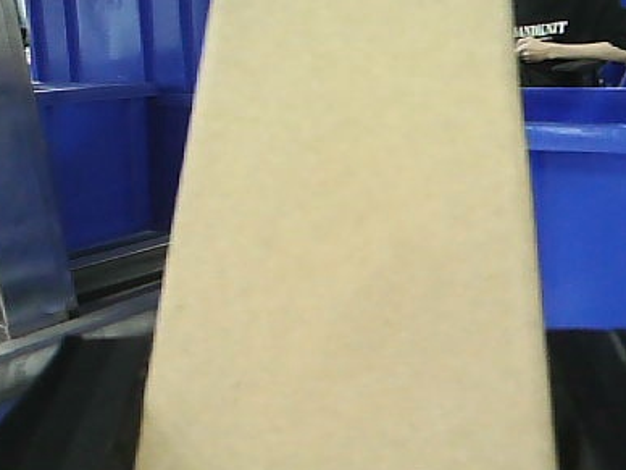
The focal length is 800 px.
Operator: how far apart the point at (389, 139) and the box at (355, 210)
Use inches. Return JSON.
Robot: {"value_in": 0.4}
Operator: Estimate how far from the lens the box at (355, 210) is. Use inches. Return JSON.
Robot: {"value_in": 3.6}
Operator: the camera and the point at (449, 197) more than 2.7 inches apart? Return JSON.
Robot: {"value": true}
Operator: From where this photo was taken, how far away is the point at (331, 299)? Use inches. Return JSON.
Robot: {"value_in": 3.5}
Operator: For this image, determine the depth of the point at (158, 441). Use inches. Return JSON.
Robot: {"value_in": 3.6}
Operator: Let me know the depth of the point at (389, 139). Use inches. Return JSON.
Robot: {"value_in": 3.6}
